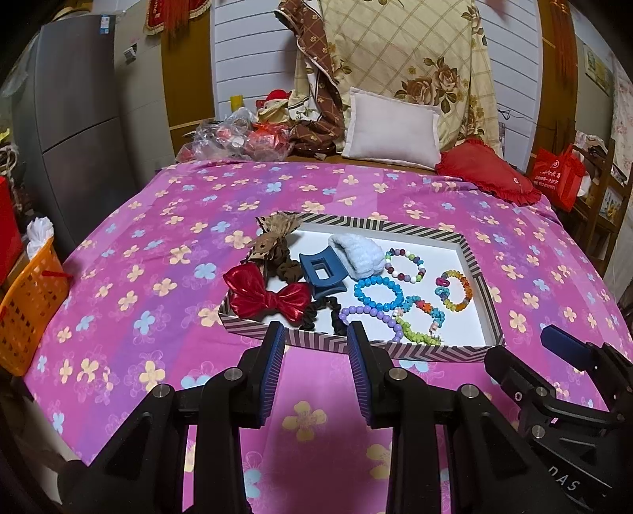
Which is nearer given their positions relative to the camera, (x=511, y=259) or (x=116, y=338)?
(x=116, y=338)

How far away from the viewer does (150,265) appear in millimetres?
362

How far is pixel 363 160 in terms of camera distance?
87.7 cm

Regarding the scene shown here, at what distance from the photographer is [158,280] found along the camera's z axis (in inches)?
13.20

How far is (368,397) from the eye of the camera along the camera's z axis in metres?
0.073

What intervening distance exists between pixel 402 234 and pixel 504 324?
223 mm

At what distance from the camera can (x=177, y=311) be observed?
0.957 feet

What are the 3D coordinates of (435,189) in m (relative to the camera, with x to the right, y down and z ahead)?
(0.308, -0.198, 0.559)

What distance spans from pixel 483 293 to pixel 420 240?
0.150 m

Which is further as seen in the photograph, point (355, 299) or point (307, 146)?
point (307, 146)

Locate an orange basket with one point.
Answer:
(28,305)

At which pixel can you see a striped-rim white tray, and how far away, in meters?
(400, 350), 0.227 meters

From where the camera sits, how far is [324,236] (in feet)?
1.351

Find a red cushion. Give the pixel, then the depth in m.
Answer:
(485, 172), 0.649 m

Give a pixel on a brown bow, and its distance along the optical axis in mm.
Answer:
(273, 237), 324 mm

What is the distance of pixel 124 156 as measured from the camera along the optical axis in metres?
0.948

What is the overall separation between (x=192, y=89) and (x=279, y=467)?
4.971ft

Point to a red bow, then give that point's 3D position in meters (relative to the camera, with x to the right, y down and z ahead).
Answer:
(267, 295), at (-0.057, 0.034, 0.277)

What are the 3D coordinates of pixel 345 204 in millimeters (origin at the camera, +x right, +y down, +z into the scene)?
(59, -125, 484)

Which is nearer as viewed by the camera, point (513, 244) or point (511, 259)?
point (511, 259)

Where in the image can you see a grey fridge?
(75, 130)

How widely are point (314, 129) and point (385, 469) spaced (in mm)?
1008

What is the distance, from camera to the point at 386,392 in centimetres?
7.3
